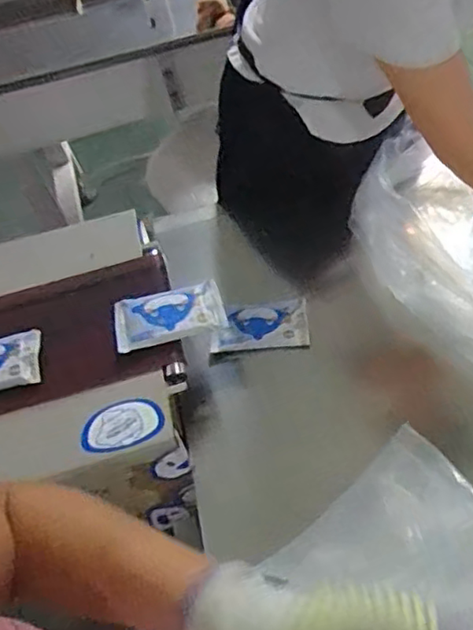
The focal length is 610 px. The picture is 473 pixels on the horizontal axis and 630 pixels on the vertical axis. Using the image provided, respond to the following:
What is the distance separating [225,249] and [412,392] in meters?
0.527

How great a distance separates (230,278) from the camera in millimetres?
1024

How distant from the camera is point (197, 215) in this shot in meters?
1.049

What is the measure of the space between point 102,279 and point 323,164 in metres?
0.375

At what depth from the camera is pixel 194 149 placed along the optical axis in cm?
153.7

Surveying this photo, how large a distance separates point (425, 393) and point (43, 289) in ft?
2.572

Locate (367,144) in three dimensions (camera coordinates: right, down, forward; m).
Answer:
(0.202, -0.265, 0.926)

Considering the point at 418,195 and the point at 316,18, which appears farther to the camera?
the point at 418,195

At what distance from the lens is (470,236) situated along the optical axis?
93.6 cm

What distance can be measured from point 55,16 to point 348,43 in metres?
0.906

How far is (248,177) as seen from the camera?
0.968 meters

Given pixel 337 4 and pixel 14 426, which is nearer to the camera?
pixel 337 4

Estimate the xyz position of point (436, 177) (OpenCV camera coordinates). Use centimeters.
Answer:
(33.7, -23.3, 99.8)

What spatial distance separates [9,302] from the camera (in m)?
0.900

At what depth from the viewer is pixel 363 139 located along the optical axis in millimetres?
910

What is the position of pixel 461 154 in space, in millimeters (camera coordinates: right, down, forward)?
(260, -186, 681)

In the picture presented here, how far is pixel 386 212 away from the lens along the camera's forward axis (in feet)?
2.971

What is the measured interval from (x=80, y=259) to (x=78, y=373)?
0.649 ft

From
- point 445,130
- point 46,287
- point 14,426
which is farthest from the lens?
point 46,287

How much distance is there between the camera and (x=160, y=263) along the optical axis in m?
0.913

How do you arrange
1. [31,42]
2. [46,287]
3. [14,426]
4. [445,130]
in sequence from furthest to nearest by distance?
[31,42] → [46,287] → [14,426] → [445,130]

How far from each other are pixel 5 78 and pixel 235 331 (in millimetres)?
745
